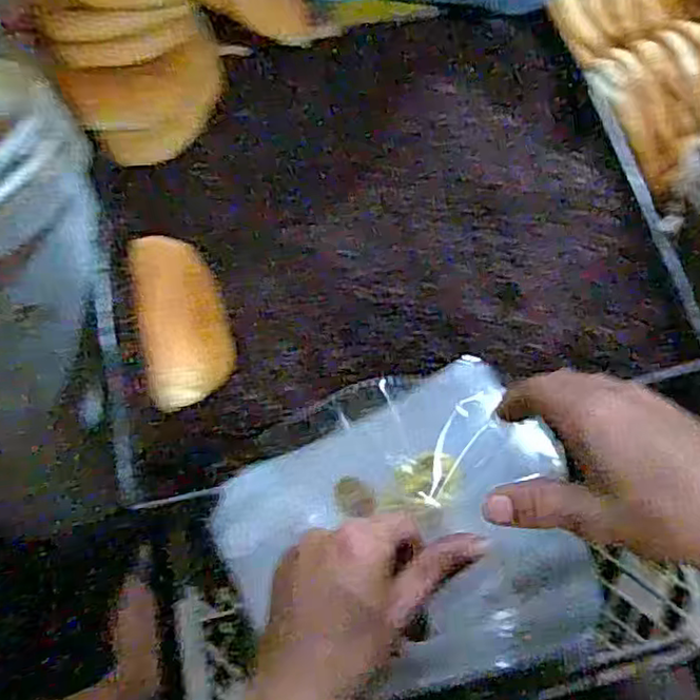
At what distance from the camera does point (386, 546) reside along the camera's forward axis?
13.22 inches

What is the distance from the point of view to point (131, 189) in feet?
2.080

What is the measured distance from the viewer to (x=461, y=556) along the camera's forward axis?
0.354 meters

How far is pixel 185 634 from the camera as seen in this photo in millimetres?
545

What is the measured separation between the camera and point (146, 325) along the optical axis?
51.9 centimetres

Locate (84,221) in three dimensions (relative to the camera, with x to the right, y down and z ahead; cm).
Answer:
(-21.7, -10.3, 59.7)

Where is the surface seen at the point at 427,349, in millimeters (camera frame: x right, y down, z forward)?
(66, 2, 562)

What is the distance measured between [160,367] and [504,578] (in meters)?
0.303

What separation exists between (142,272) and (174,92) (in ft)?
0.667

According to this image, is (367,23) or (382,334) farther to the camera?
(367,23)

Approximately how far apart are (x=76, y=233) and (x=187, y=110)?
0.155 metres

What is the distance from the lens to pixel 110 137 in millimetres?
629

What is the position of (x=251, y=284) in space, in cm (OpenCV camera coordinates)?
(-8.1, -5.3, 59.6)

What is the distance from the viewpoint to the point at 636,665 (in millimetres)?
491

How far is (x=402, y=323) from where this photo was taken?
577 mm

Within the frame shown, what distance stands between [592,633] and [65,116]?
0.599m

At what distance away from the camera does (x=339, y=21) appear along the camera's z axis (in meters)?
0.670

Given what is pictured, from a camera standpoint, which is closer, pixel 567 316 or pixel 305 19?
pixel 567 316

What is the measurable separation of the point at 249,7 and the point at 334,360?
1.105 ft

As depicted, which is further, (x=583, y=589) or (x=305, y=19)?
(x=305, y=19)

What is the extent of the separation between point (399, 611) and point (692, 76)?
2.498 ft
